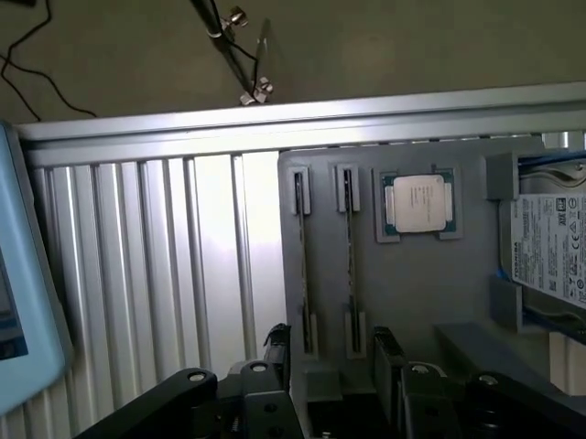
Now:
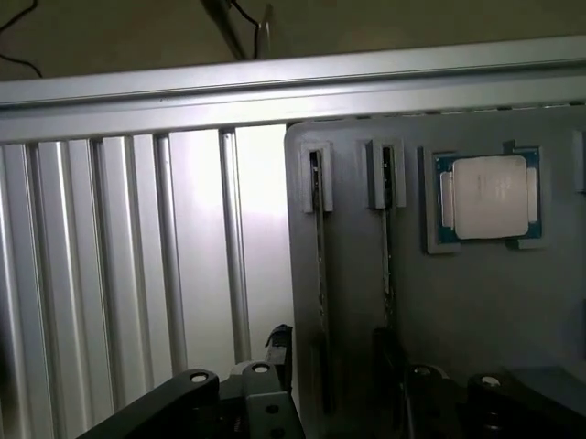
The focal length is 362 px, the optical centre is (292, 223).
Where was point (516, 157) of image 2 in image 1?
[437, 176]
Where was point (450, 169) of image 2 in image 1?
[391, 184]
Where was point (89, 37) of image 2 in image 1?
[99, 49]
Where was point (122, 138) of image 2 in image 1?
[160, 161]
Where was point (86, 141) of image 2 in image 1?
[134, 163]
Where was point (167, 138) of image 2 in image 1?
[192, 161]
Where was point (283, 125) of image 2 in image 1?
[276, 152]
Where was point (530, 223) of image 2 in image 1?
[447, 221]
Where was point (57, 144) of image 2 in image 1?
[113, 165]
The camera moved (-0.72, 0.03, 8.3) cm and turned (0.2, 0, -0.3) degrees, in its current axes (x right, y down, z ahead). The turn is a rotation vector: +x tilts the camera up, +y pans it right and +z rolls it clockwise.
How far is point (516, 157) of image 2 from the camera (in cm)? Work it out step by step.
Same point in image 1: (437, 176)
Lens distortion: small
With the camera's turn undone = (437, 176) rotated by (-0.2, 0, 0.3) degrees = (437, 178)
Parallax in x = 437 − 516 = -79 px
Pixels from centre = 437 − 292 = 145 px
Depth = (focal length × move right − pixels from centre × move ahead) ÷ parallax = (362 × (-0.72) − 145 × 8.3) ÷ (-79) = (-260.64 − 1203.5) ÷ (-79) = -1464.14 ÷ (-79) = 18.5 cm
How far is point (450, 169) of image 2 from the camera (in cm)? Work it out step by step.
Same point in image 1: (391, 184)
Lens distortion: small
With the camera's turn undone = (391, 184) rotated by (-0.2, 0, 0.3) degrees = (391, 186)
Parallax in x = 391 − 450 = -59 px
Pixels from centre = 391 − 292 = 99 px
Depth = (focal length × move right − pixels from centre × move ahead) ÷ parallax = (362 × (-0.72) − 99 × 8.3) ÷ (-59) = (-260.64 − 821.7) ÷ (-59) = -1082.34 ÷ (-59) = 18.3 cm
